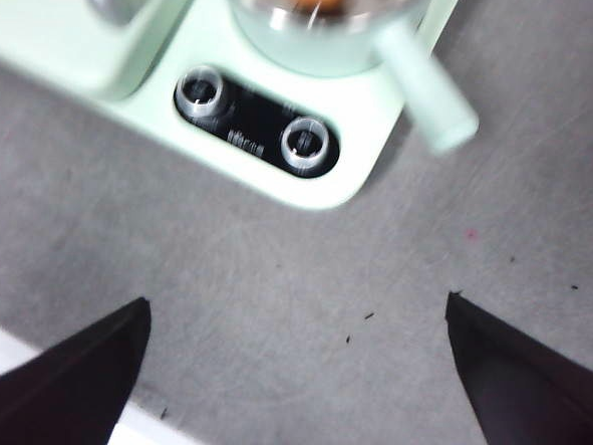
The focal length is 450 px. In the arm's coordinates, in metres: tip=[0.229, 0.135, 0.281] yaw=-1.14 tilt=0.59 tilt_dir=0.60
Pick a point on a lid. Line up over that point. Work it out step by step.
Lid: pixel (90, 33)
Where the gripper would land: (330, 304)
Error right in the image ≈ -0.165 m
Error up in the image ≈ 0.186 m
Image right, in the arm's axes = (cos(yaw), sin(yaw)) = (cos(-1.14), sin(-1.14)) = (0.418, -0.909)
Image up, in the arm's axes = (-sin(yaw), cos(yaw)) = (0.909, 0.418)
Move = error right * image right + error up * image up = -0.165 * (0.418, -0.909) + 0.186 * (0.909, 0.418) = (0.100, 0.228) m
New position = tip + move = (0.229, 0.135) + (0.100, 0.228) = (0.329, 0.363) m
Distance to move = sqrt(0.100^2 + 0.228^2) = 0.249 m
Lined up before the move (within 0.02 m)? 0.249 >= 0.02, so no
